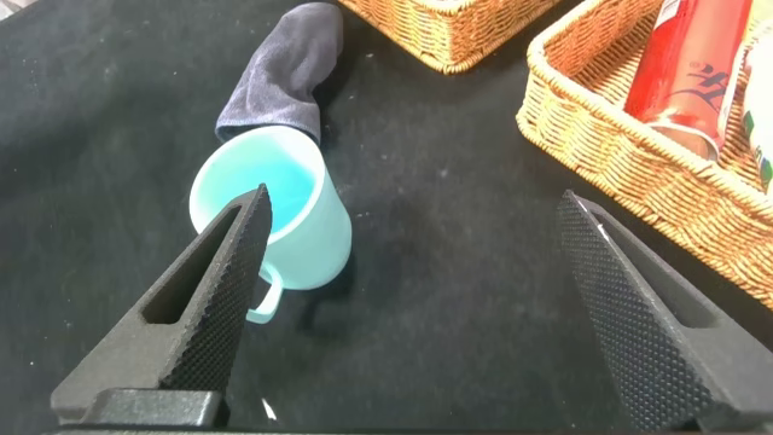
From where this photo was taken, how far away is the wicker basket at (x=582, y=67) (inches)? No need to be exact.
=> Around 13 in.
